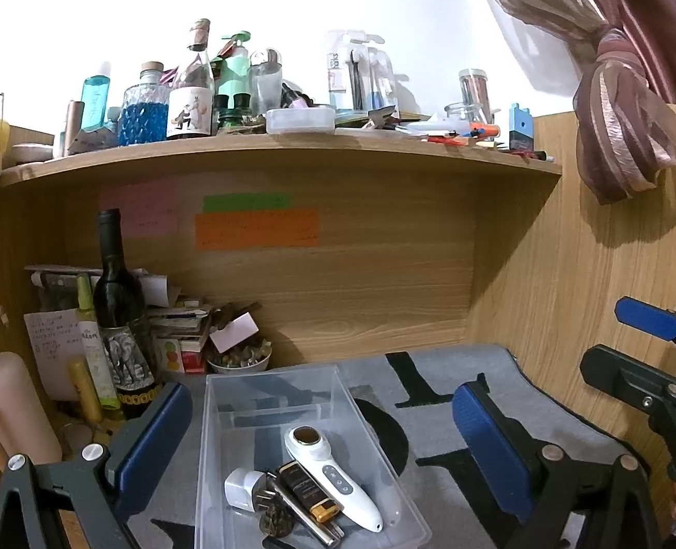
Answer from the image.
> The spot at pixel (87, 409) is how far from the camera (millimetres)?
323 millimetres.
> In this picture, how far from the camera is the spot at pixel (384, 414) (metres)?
0.404 metres.
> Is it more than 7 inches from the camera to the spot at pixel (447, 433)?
Yes.
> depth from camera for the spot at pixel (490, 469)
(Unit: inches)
2.9 inches.
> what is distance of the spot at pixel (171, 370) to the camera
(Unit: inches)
16.2 inches.
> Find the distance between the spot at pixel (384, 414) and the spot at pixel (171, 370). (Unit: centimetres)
31.8 centimetres.
